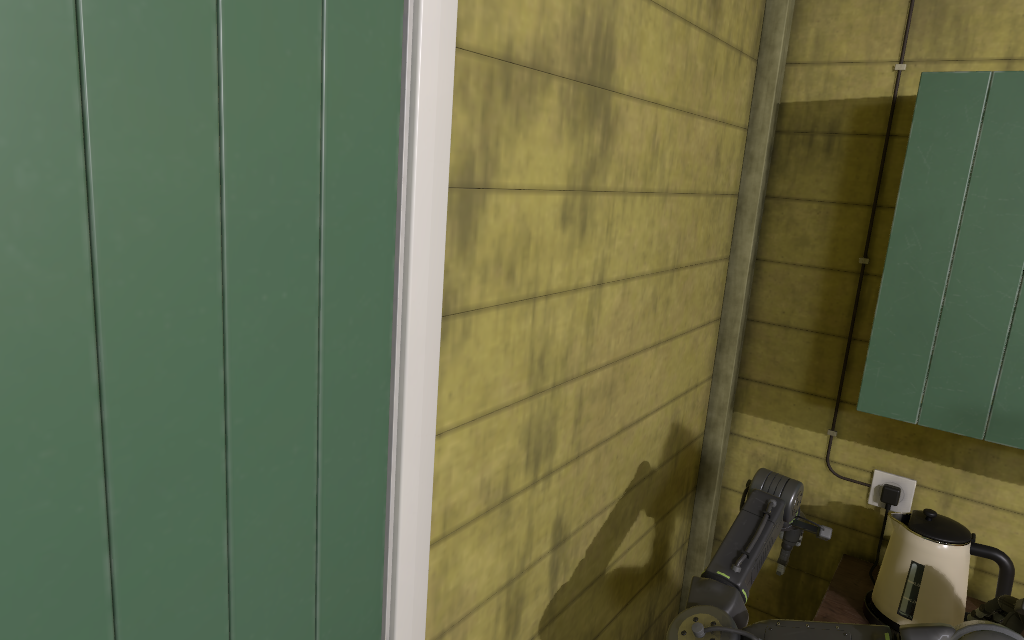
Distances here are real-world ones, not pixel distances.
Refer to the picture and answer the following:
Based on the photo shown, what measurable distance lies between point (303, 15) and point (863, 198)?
4.293 feet

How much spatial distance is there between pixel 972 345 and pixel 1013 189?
259 millimetres

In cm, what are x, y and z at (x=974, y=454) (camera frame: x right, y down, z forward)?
(96.4, 28.0, 143.6)

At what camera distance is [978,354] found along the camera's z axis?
115.3 centimetres

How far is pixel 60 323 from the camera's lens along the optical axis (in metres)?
0.462

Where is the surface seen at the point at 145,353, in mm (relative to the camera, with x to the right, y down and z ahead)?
(-273, 25, 513)

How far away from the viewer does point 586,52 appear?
0.945 meters

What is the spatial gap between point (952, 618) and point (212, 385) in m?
1.373

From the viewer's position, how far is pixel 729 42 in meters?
1.372

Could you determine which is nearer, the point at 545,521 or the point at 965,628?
the point at 965,628

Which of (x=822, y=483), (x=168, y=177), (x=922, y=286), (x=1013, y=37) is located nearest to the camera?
(x=168, y=177)

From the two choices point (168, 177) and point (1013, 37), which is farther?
point (1013, 37)

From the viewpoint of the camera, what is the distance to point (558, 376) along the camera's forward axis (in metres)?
1.051

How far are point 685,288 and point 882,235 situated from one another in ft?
1.487

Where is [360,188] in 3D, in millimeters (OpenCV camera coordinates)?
(-144, -125, 654)

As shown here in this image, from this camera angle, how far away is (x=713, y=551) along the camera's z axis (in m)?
1.804

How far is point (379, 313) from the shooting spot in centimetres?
70.6

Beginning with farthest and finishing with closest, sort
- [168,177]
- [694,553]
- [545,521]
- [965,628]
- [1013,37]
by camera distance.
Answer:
1. [694,553]
2. [1013,37]
3. [545,521]
4. [965,628]
5. [168,177]

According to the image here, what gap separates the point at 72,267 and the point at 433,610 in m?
0.627

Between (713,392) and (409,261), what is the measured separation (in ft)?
3.846

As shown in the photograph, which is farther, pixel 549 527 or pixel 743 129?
pixel 743 129

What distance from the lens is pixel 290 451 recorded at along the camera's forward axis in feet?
2.113

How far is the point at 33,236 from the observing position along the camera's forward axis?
1.442 ft
